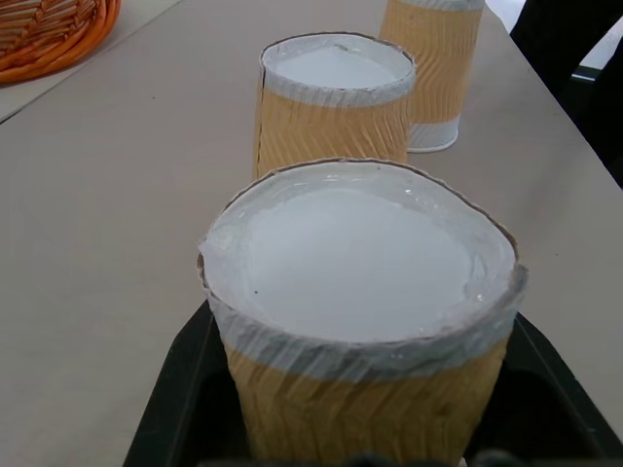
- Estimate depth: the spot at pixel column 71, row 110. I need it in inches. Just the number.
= 9.9
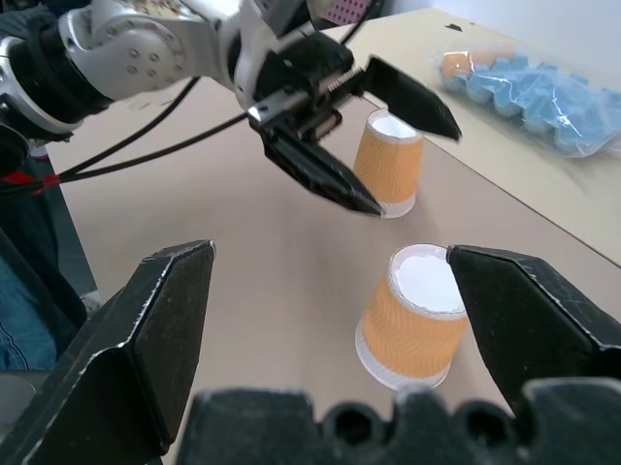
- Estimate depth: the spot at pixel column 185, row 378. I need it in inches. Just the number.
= 3.0
